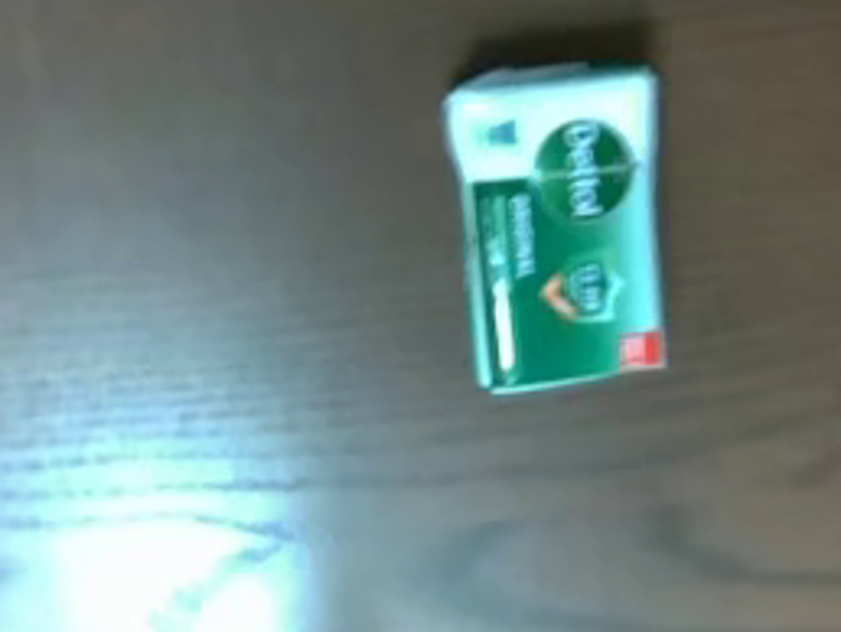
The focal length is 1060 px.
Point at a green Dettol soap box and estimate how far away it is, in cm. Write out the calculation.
Pixel: (549, 125)
Edge pixels: (547, 70), (582, 381)
Span in the image = sqrt((582 - 547)^2 + (381 - 70)^2) = 313 px
Actual span ≈ 8.8 cm
Distance from the camera = focal length * actual span / span in the image = 1060 * 8.8 / 313 = 29.8 cm
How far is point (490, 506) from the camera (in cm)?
35.5
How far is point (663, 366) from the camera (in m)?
0.346
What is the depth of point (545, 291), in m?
0.302
